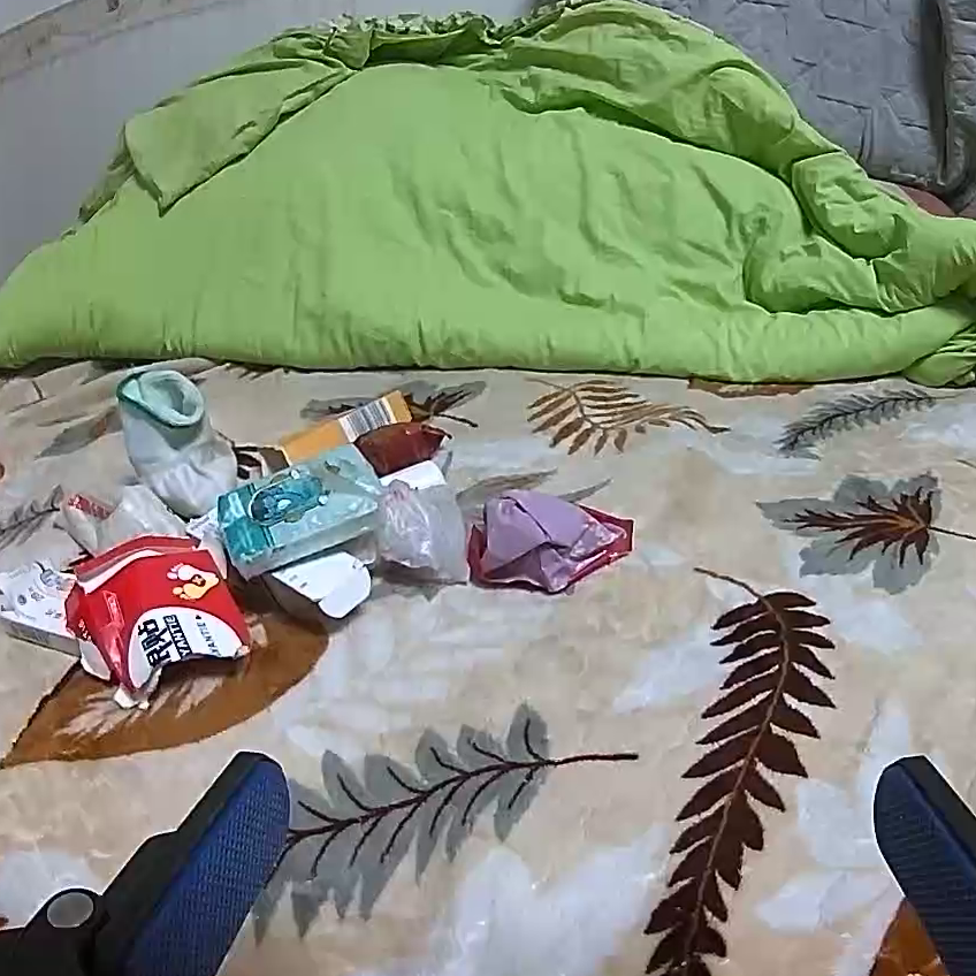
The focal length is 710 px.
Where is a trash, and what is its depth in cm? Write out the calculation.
Position in the image: (540, 541)
Edges: (544, 591), (556, 497)
Apparent size = sqrt((556 - 544)^2 + (591 - 497)^2) = 95 px
Physical size: about 4.7 cm
Distance from the camera = focal length * physical size / apparent size = 710 * 4.7 / 95 = 35.1 cm
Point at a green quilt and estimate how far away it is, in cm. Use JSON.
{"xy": [572, 188], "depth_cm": 68.1}
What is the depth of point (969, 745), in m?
0.260
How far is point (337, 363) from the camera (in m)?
0.615
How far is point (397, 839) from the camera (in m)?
0.225
